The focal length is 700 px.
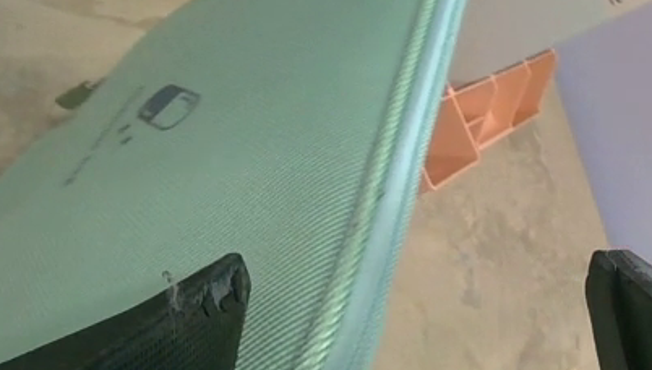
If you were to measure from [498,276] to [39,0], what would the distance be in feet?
1.608

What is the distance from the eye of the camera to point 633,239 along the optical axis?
3.140ft

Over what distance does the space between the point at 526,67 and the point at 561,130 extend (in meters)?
0.249

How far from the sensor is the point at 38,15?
1.536 feet

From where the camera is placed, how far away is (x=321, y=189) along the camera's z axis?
174mm

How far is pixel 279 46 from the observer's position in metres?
0.236

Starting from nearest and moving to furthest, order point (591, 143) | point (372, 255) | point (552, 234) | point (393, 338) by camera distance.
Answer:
1. point (372, 255)
2. point (393, 338)
3. point (552, 234)
4. point (591, 143)

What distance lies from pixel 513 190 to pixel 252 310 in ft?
2.234

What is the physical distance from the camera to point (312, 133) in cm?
19.2

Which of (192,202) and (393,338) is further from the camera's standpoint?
(393,338)

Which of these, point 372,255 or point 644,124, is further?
point 644,124

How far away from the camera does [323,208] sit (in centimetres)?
16.9

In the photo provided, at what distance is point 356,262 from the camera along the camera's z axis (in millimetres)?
155

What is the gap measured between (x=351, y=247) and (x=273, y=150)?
51 mm

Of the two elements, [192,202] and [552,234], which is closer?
[192,202]

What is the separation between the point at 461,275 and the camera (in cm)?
68.5

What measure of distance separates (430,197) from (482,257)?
0.300 ft

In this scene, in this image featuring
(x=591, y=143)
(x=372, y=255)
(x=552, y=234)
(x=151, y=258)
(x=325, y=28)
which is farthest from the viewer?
(x=591, y=143)

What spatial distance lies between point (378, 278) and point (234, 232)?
44mm

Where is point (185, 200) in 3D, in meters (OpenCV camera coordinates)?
(-0.037, 0.004, 0.207)

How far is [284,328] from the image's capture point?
0.151m

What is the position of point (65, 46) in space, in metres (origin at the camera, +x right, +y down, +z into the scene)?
(-0.159, -0.088, 0.474)

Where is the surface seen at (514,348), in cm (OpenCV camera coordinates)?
(19.7, 17.0, 71.2)
